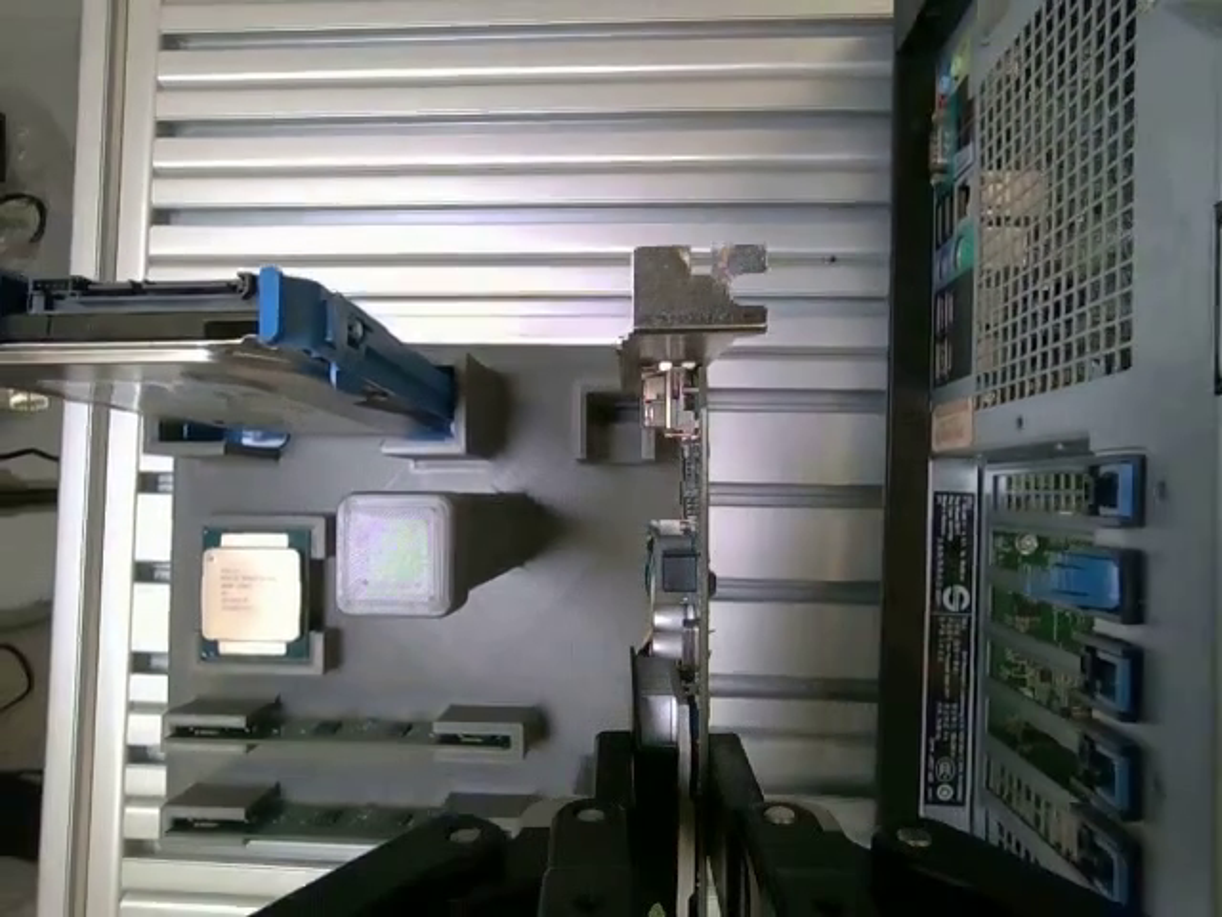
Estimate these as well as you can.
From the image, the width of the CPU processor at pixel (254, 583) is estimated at 0.044m.
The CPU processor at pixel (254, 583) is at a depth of 0.299m.
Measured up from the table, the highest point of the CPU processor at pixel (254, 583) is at 0.025m.
